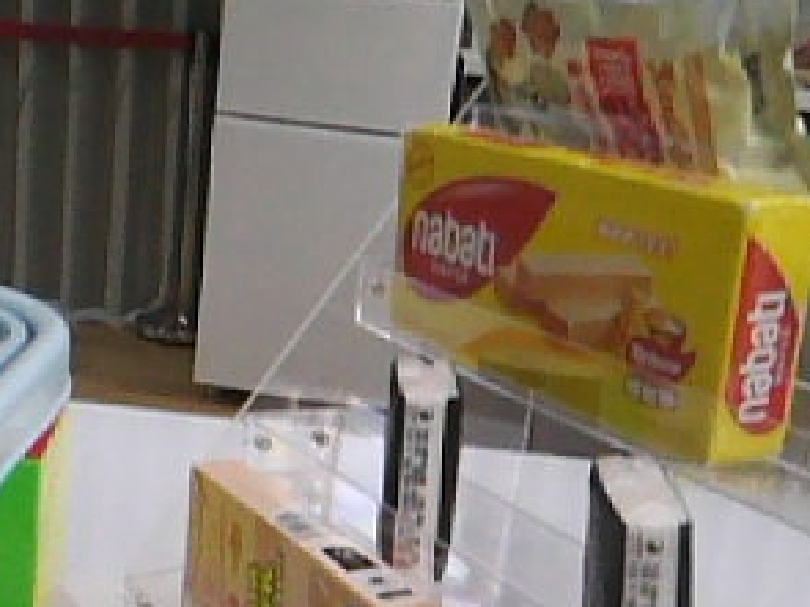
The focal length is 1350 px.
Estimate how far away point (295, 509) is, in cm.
53.9
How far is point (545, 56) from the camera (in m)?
0.55
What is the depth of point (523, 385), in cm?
53.3
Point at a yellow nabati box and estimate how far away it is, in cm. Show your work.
Pixel: (632, 292)
Edges: (574, 410), (619, 159)
Size in the image = sqrt((619 - 574)^2 + (410 - 159)^2) = 255 px
True size ≈ 9.4 cm
Distance = focal length * true size / size in the image = 1350 * 9.4 / 255 = 49.8 cm
